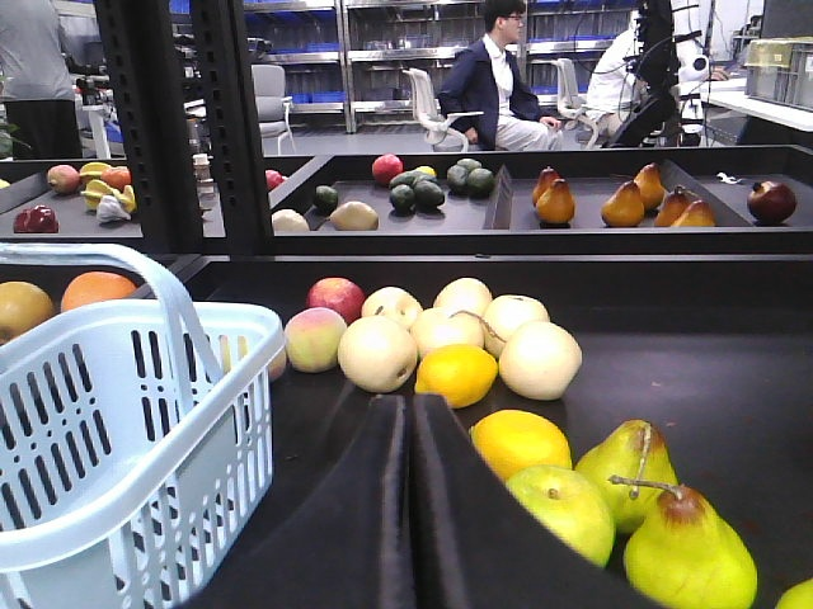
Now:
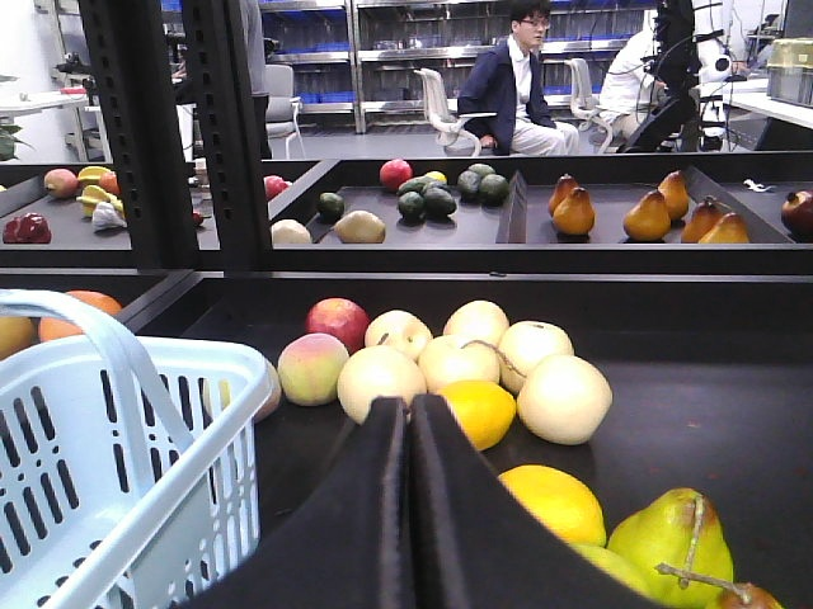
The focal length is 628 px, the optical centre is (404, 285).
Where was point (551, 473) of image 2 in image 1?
[526, 415]
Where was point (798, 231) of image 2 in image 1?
[763, 218]
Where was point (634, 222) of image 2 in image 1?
[611, 211]
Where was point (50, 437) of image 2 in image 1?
[87, 389]
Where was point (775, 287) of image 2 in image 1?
[734, 264]
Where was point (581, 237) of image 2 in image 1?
[561, 225]
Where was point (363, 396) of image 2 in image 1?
[362, 359]
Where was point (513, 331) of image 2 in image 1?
[496, 303]
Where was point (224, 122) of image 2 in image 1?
[230, 116]
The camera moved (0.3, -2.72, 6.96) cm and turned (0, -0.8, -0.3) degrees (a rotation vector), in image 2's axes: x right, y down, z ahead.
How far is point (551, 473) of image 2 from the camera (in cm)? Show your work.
Match in image 1: (526, 415)
Lens distortion: small
Without the rotation = (526, 415) rotated by (0, 0.8, 0.3) degrees = (534, 416)
Shift in y = 416 - 473 = -57 px
Pixels from centre = 416 - 285 = 131 px
Depth = (focal length · move down - pixels from centre · move ahead) / shift = (628 · (-2.72) - 131 · 6.96) / (-57) = (-1708.16 - 911.76) / (-57) = -2619.92 / (-57) = 46.0 cm
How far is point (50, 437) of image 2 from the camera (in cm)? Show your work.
Match in image 1: (87, 389)
Lens distortion: small
Without the rotation = (87, 389) rotated by (0, 0.8, 0.3) degrees = (97, 387)
Shift in y = 387 - 437 = -50 px
Pixels from centre = 387 - 285 = 102 px
Depth = (focal length · move down - pixels from centre · move ahead) / shift = (628 · (-2.72) - 102 · 6.96) / (-50) = (-1708.16 - 709.92) / (-50) = -2418.08 / (-50) = 48.4 cm
